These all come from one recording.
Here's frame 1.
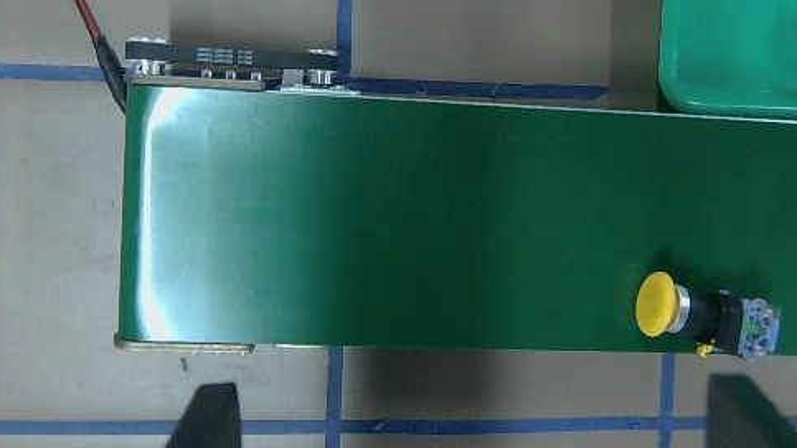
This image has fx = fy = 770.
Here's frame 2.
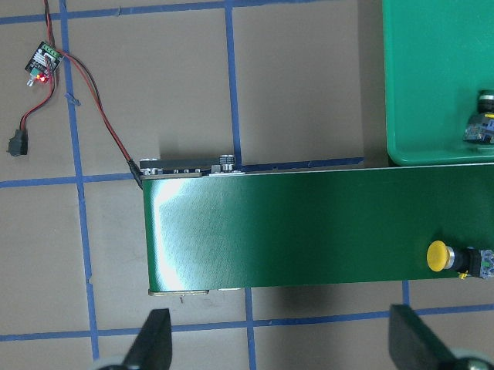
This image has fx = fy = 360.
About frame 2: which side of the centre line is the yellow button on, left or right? Right
